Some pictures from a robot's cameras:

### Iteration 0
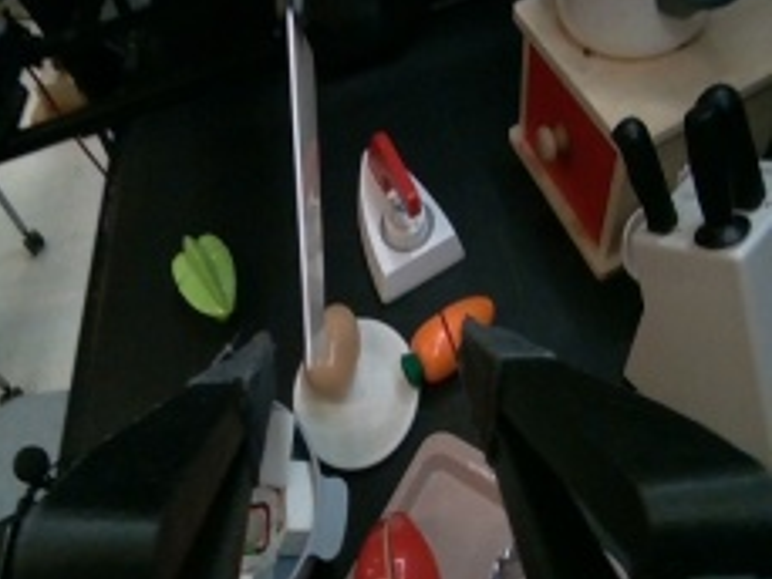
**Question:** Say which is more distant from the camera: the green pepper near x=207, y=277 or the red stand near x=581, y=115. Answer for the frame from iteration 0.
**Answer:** The green pepper


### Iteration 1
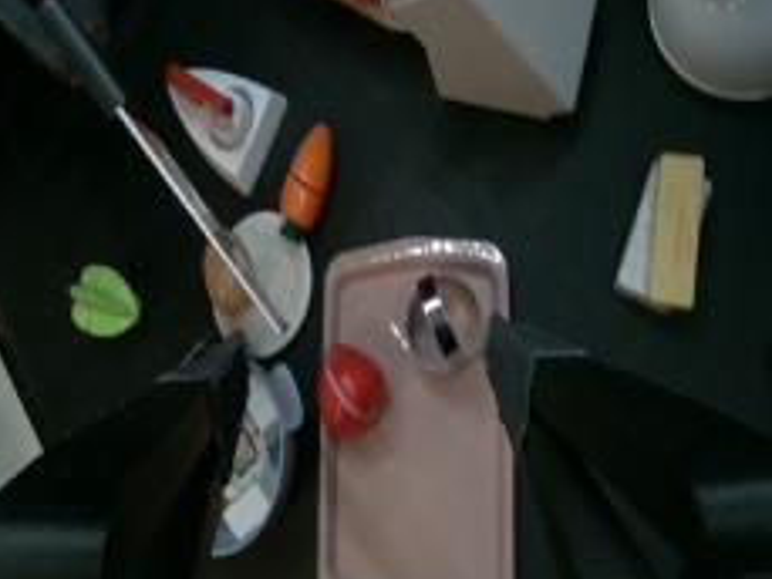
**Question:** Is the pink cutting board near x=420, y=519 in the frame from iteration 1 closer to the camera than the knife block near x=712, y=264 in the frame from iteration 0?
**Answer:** No

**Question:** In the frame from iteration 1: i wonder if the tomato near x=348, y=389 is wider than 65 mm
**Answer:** No

